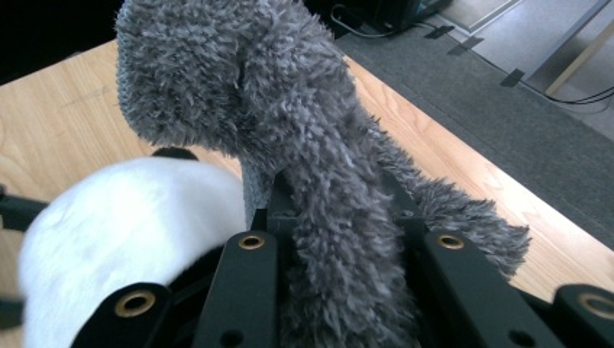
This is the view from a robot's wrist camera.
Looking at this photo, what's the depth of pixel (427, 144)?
Close to 31.6cm.
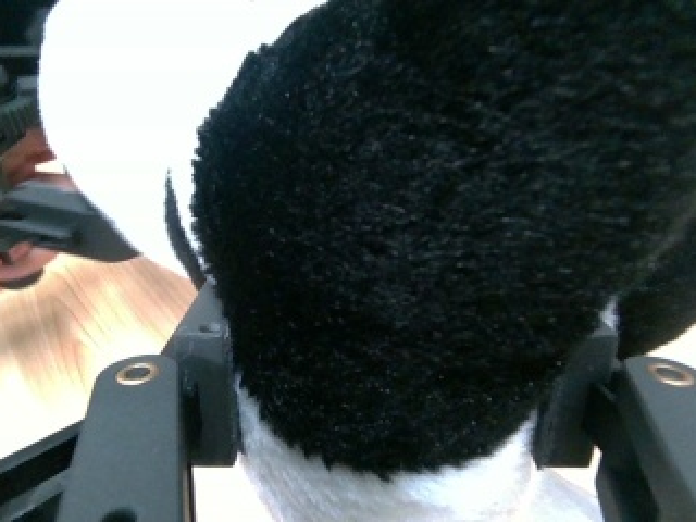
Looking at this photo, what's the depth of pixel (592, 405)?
Close to 7.4cm.
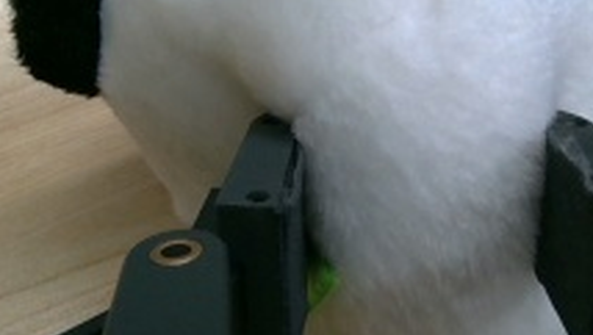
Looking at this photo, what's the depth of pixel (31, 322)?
Close to 15.3cm.
